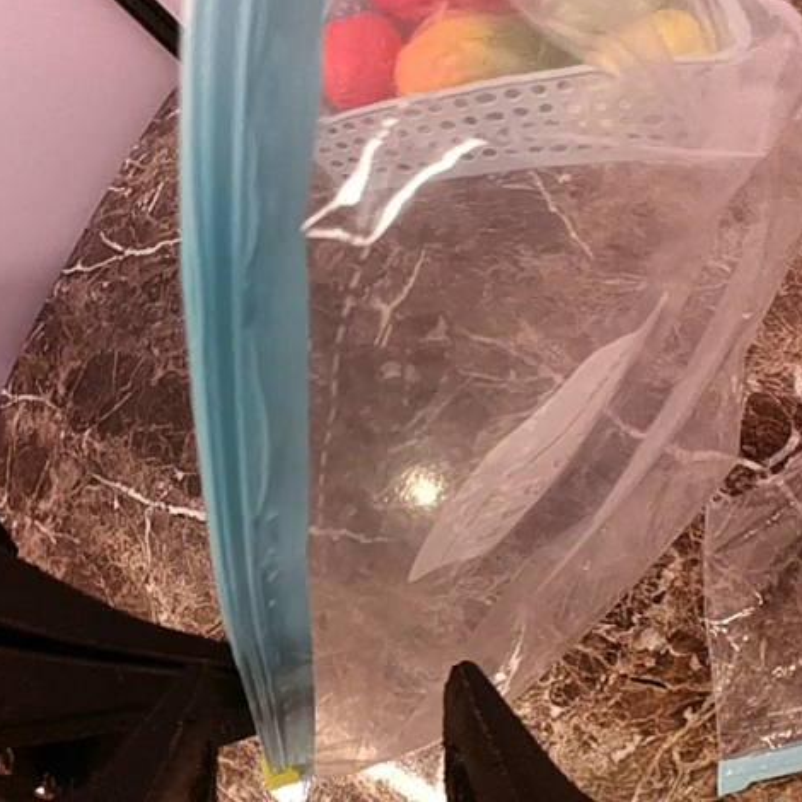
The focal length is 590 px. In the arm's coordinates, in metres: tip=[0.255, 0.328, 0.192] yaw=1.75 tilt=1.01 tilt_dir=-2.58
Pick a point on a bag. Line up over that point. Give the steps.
Bag: pixel (799, 550)
Going straight down, the gripper lands at: (539, 662)
Offset right in the picture ≈ 0.125 m
Offset up in the picture ≈ 0.027 m
Picture right, in the arm's axes = (cos(yaw), sin(yaw)) = (cos(1.75), sin(1.75)) = (-0.178, 0.984)
Picture up, in the arm's axes = (-sin(yaw), cos(yaw)) = (-0.984, -0.178)
Move = offset right × picture right + offset up × picture up = 0.125 × (-0.178, 0.984) + 0.027 × (-0.984, -0.178) = (-0.049, 0.118) m
Target = tip + move = (0.255, 0.328) + (-0.049, 0.118) = (0.206, 0.446) m
Length of the move = √((-0.049)² + 0.118²) = 0.128 m
Lined up already (within 0.02 m)? 0.128 ≥ 0.02, so no
